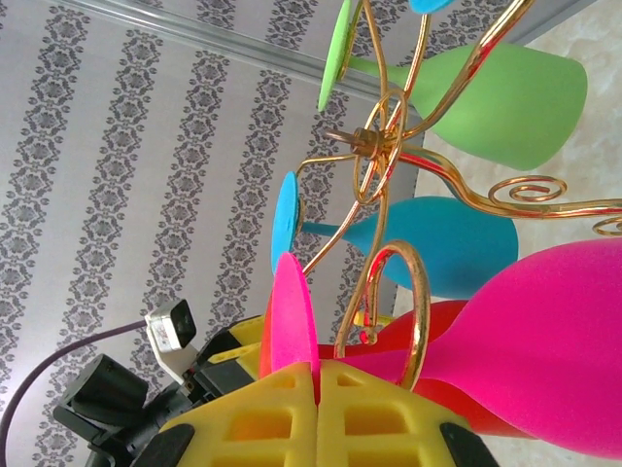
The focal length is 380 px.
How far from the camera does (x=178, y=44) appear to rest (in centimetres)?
77.2

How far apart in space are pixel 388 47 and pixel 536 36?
0.842 ft

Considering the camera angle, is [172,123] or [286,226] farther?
[172,123]

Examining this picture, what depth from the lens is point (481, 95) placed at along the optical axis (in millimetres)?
251

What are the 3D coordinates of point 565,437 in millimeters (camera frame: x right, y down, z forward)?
(80, 63, 120)

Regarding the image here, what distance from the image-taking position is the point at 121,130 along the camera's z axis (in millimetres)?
750

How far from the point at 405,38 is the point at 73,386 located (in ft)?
2.362

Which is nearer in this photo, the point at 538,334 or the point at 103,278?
the point at 538,334

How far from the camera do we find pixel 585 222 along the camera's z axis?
42.2cm

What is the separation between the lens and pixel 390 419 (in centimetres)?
7.1

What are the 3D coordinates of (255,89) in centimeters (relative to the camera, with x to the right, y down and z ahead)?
(-12.0, -31.6, 81.3)

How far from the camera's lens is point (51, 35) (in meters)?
0.716

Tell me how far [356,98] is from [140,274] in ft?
1.971

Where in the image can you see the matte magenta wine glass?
(554, 341)

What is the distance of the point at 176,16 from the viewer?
2.437ft

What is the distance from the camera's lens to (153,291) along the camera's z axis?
76.9 centimetres

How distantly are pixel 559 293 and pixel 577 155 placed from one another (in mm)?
419

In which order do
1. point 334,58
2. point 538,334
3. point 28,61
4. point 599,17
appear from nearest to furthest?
1. point 538,334
2. point 334,58
3. point 599,17
4. point 28,61
